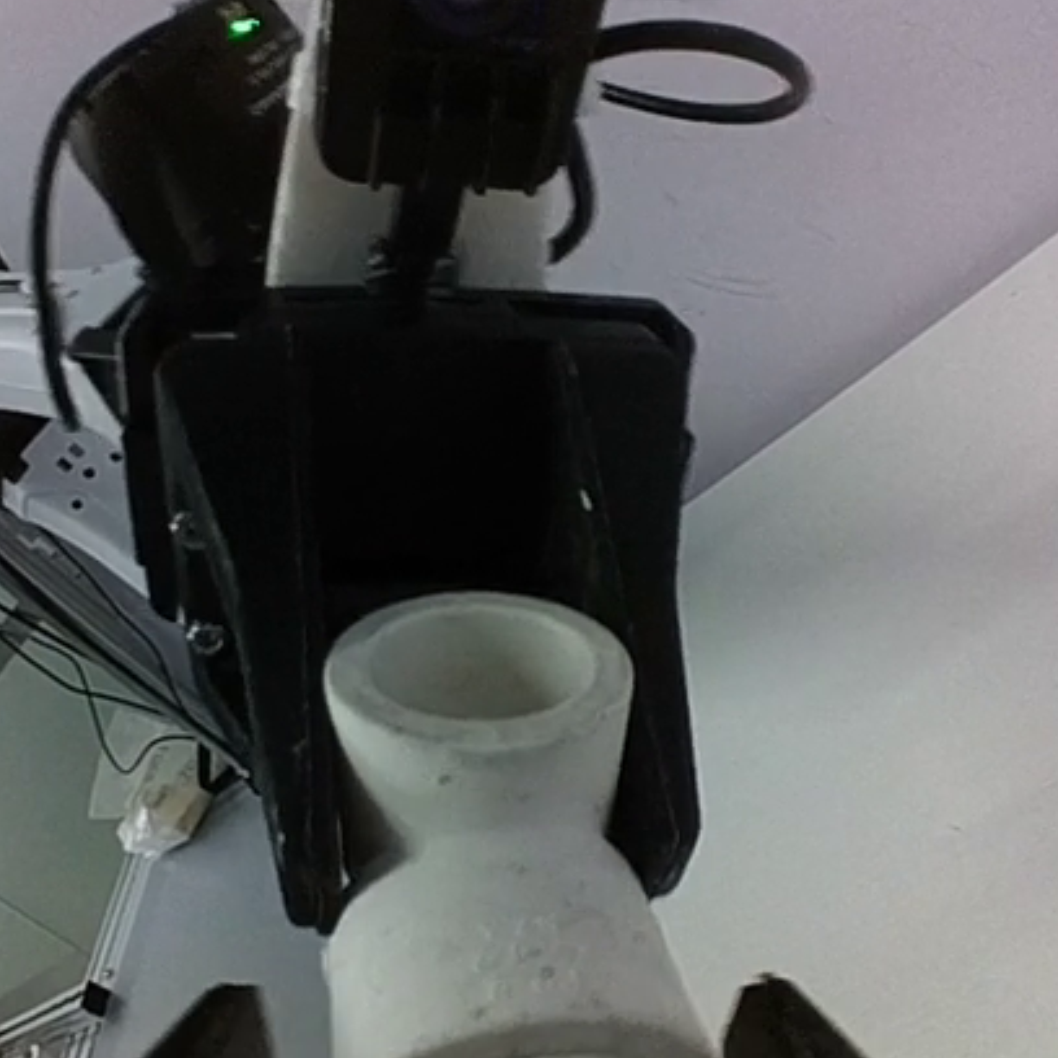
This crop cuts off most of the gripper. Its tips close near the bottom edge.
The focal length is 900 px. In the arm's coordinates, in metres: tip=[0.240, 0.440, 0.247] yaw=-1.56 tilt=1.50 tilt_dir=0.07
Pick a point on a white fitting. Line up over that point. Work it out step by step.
White fitting: at (522, 1046)
Going straight down, the gripper lands at: (514, 1029)
Offset right in the picture: about 0.014 m
Offset up in the picture: about -0.013 m
Picture right, in the arm's axes = (cos(yaw), sin(yaw)) = (cos(-1.56), sin(-1.56)) = (0.011, -1.000)
Picture up, in the arm's axes = (-sin(yaw), cos(yaw)) = (1.000, 0.011)
Move = offset right * picture right + offset up * picture up = 0.014 * (0.011, -1.000) + (-0.013) * (1.000, 0.011) = (-0.013, -0.014) m
Target = tip + move = (0.240, 0.440) + (-0.013, -0.014) = (0.227, 0.426) m
Distance to move = sqrt((-0.013)^2 + (-0.014)^2) = 0.019 m
Lined up already (within 0.02 m)? 0.019 < 0.02, so yes
